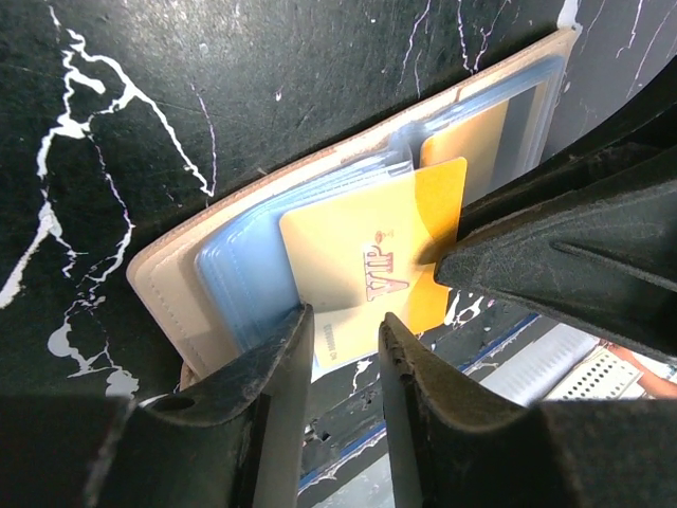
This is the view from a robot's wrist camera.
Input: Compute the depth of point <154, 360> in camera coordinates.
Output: 13 cm from the camera.
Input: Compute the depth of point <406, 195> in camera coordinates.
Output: 13 cm from the camera.
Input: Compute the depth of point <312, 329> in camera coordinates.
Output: 14 cm from the camera.
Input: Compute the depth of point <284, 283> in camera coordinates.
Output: 13 cm from the camera.
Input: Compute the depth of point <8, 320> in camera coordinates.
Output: 9 cm from the camera.
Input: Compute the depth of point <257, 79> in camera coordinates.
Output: 10 cm from the camera.
